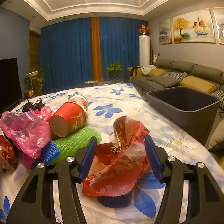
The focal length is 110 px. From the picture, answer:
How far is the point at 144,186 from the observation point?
0.123 m

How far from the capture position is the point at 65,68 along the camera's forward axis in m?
2.871

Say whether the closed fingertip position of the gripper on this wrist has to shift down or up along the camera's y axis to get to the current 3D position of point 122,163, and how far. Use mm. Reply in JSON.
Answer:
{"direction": "down", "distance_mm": 24}

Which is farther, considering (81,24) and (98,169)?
(81,24)

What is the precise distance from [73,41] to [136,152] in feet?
11.499

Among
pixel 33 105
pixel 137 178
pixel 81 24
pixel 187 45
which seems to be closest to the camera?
pixel 137 178

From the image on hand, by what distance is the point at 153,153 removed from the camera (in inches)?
3.22

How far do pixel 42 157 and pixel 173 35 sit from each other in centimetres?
306.6

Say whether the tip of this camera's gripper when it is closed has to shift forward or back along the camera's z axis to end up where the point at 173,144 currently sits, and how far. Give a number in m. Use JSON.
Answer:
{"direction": "forward", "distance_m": 0.061}

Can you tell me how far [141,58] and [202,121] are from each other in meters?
3.340

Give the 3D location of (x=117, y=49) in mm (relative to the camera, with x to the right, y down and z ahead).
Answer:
(146, -1966, 2911)

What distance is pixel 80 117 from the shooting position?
253 millimetres

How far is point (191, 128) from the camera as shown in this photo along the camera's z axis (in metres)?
0.211

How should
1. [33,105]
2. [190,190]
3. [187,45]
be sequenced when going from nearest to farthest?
[190,190]
[33,105]
[187,45]

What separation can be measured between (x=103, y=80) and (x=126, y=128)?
127.73 inches

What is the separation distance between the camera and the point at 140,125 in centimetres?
13.1

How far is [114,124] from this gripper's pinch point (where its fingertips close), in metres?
0.051

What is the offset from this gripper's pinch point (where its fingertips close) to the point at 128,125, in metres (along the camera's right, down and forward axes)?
(0.012, -0.018, 0.019)

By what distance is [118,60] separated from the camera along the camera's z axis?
307.7 centimetres

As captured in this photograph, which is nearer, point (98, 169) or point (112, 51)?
point (98, 169)

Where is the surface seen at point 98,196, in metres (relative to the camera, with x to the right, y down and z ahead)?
(-0.022, 0.119, 0.114)

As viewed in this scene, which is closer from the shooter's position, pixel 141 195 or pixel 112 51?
pixel 141 195

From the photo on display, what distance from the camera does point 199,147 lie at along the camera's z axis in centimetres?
16.4

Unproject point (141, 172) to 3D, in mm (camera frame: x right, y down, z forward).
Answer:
(36, 77, 115)

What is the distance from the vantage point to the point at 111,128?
26.9 cm

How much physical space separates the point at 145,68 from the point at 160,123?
2648mm

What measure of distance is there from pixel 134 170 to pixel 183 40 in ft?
8.892
